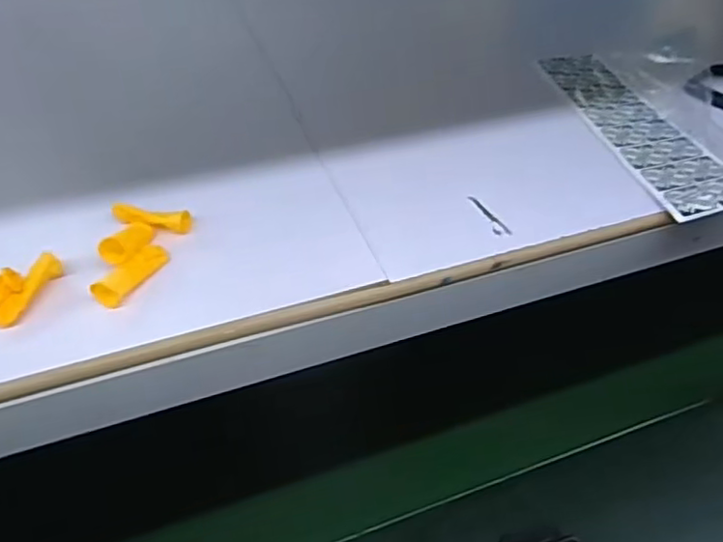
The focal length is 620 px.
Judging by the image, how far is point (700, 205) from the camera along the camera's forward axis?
1.676 feet

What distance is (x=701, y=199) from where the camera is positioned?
0.516m

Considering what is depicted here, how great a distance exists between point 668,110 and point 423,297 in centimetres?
31.5

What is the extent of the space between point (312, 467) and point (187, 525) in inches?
7.57

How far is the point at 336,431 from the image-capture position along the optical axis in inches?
37.16

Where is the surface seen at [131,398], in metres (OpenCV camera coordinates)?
(-0.225, 0.131, 0.632)

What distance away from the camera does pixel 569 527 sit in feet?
2.451

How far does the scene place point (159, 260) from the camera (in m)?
0.474

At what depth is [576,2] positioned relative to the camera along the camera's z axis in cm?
138.8

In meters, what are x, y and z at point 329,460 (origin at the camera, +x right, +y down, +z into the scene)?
(-0.047, 0.295, 0.938)

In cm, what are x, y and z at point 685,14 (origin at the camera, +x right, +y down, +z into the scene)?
(71.2, -55.1, 135.3)

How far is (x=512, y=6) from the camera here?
1.428m

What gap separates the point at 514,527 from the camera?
0.753 metres

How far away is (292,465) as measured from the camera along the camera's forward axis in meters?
0.922
